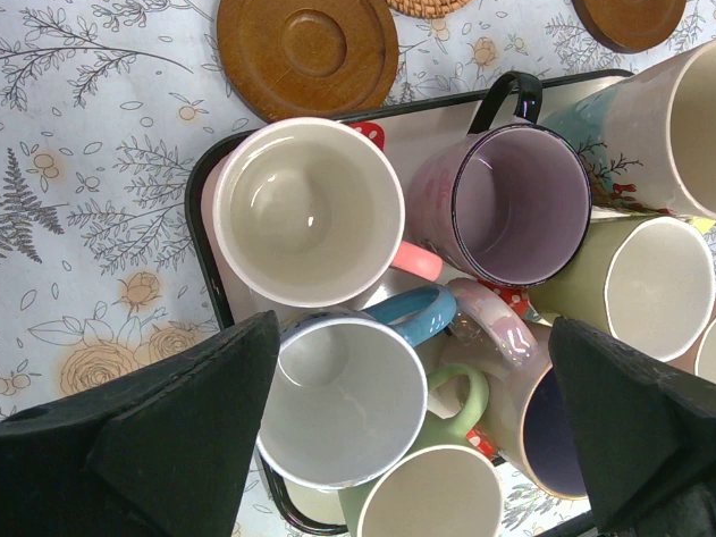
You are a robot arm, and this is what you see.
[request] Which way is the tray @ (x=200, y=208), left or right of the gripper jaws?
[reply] left
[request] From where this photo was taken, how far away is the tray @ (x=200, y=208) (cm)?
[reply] 28.4
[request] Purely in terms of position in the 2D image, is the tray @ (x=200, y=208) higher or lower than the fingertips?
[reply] higher
